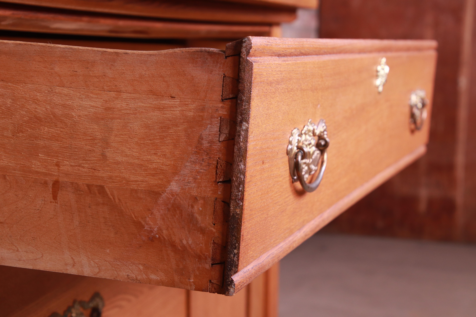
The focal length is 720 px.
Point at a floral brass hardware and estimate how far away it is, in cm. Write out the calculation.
Location: (308, 154)
Opposite edges: (303, 188), (311, 120)
Size in the image = sqrt((311 - 303)^2 + (188 - 120)^2) = 68 px
Real size ≈ 7.0 cm
Depth = focal length * real size / size in the image = 720 * 7.0 / 68 = 74.1 cm
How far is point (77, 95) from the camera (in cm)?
64.0
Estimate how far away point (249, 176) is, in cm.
63.9
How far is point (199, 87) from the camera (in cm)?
62.4
